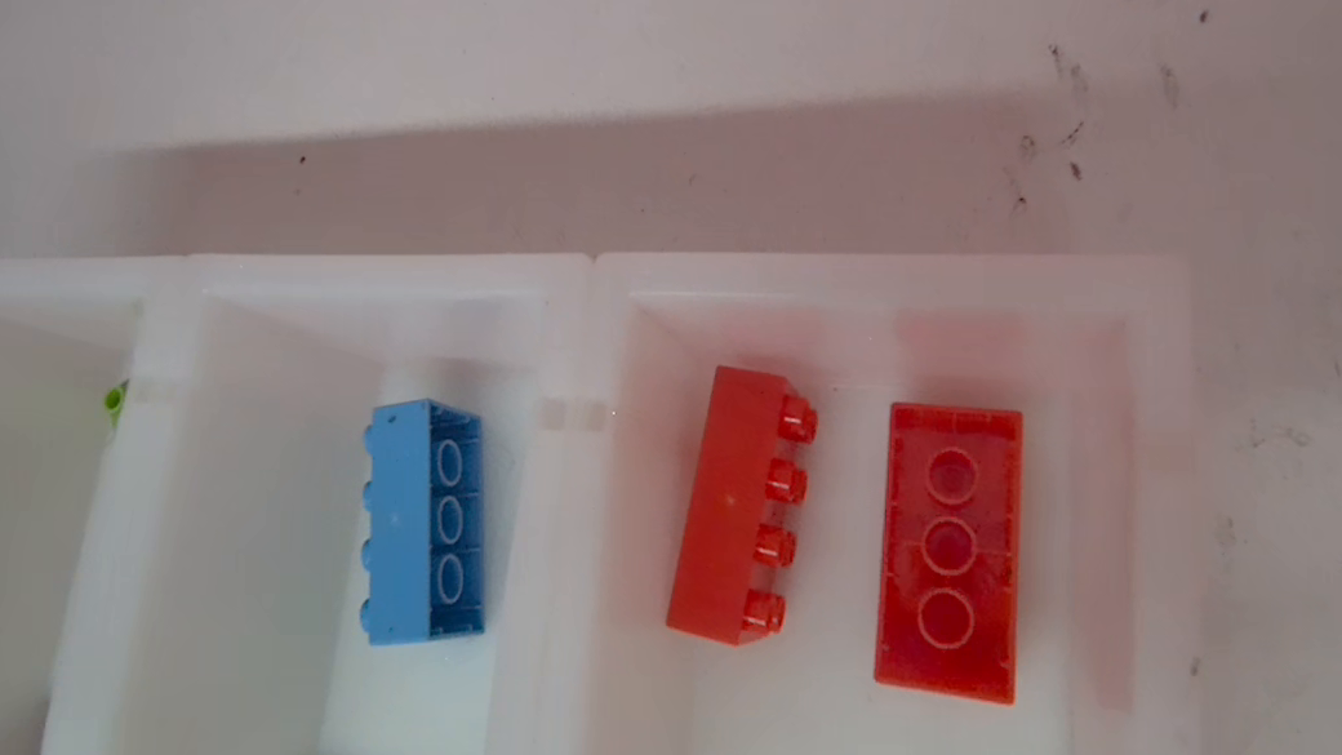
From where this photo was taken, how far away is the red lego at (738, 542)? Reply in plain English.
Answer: The camera sees the red lego at (738, 542) at a depth of 21.4 centimetres.
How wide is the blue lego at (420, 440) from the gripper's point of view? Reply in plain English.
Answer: The span of the blue lego at (420, 440) from edge to edge is 3.2 centimetres.
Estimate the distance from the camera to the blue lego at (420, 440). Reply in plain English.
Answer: The blue lego at (420, 440) sits 25.2 centimetres from the camera.
